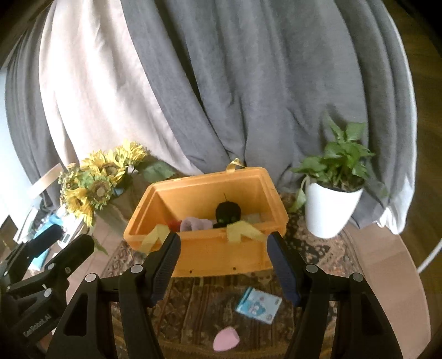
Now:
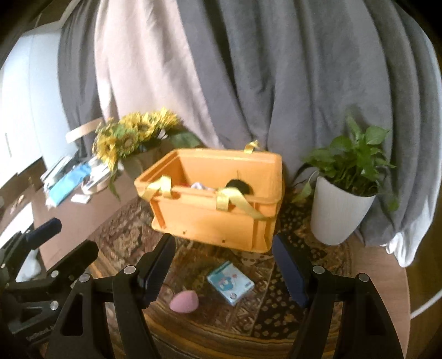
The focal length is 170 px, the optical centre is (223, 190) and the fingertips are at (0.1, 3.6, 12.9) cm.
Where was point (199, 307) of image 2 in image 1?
[240, 339]
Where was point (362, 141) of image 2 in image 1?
[345, 140]
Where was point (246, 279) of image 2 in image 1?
[273, 297]
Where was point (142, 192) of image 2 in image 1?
[137, 247]
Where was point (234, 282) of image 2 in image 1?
[264, 305]
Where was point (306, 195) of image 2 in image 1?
[302, 203]
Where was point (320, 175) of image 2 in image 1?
[311, 181]
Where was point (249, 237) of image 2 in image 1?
[259, 258]
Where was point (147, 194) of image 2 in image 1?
[143, 248]
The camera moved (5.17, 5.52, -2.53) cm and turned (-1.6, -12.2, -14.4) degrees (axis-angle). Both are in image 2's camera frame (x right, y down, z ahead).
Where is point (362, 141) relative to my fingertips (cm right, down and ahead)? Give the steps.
In image 1: (345, 140)
Lens distortion: too large to triangulate
Depth ≈ 18.7 cm
Right of the camera ≈ 21.2 cm
Down from the camera ≈ -7.5 cm
Offset = (right, down, depth) - fingertips = (21.2, -7.5, 18.7) - (0.1, 3.6, 12.9) = (21.1, -11.1, 5.8) cm
Is that point where the fingertips would close? no
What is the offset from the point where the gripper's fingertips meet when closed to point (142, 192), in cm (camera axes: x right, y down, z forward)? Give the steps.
In image 1: (137, 247)
Lens distortion: too large to triangulate
Depth ≈ 33.0 cm
Right of the camera ≈ -17.0 cm
Down from the camera ≈ 0.5 cm
Offset = (right, down, depth) - fingertips = (-17.0, 0.5, 33.0) - (0.1, 3.6, 12.9) = (-17.1, -3.1, 20.1) cm
Is that point where the fingertips would close? no
